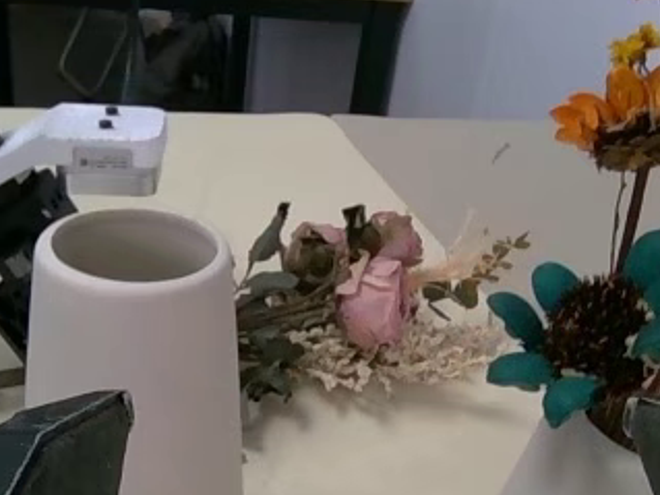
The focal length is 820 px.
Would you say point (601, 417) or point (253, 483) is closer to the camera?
point (601, 417)

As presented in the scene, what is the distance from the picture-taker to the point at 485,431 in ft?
1.409

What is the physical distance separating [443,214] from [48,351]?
475mm

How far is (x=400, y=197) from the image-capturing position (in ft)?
2.260

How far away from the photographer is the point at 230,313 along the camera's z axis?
257mm

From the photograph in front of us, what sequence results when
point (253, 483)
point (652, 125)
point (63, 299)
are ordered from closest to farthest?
1. point (652, 125)
2. point (63, 299)
3. point (253, 483)

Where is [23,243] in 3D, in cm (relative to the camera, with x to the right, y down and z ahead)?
(-13.6, -0.1, 35.8)

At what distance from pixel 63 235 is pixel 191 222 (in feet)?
0.131

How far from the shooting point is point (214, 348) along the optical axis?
0.814ft

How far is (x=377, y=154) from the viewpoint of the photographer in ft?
2.555

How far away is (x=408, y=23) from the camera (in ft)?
4.464

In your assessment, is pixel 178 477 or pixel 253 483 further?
pixel 253 483

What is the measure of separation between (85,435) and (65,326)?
15.6 centimetres

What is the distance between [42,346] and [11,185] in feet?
0.430

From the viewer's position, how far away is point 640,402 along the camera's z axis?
106mm

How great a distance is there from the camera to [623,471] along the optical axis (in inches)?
7.16

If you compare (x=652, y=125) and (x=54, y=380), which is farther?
(x=54, y=380)

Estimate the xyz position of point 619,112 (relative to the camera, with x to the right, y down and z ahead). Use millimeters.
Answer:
(62, -28, 177)

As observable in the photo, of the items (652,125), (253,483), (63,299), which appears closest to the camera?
(652,125)

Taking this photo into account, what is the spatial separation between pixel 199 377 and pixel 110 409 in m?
0.154

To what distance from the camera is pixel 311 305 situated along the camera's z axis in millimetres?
420

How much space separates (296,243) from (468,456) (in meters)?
0.141

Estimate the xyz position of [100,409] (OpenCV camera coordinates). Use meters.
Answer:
(-0.026, 0.018, 0.091)
